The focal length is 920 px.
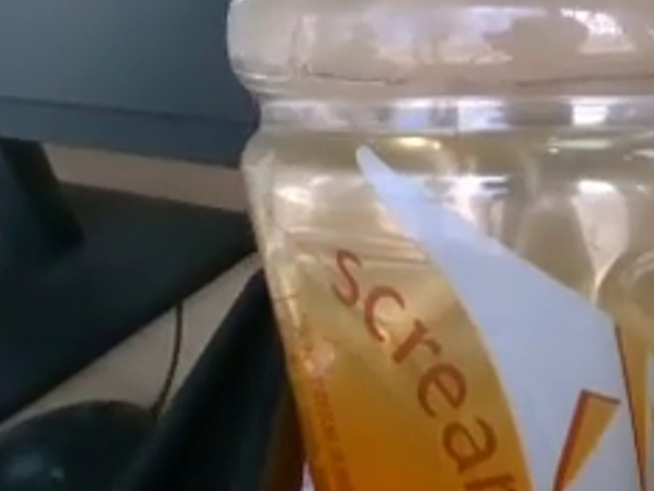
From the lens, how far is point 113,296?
430mm

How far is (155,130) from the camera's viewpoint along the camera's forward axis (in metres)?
0.32

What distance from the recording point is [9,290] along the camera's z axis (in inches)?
17.94

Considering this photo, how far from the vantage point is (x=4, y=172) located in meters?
0.46

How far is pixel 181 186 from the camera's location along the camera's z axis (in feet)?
1.77

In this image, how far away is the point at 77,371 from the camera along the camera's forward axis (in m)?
0.39
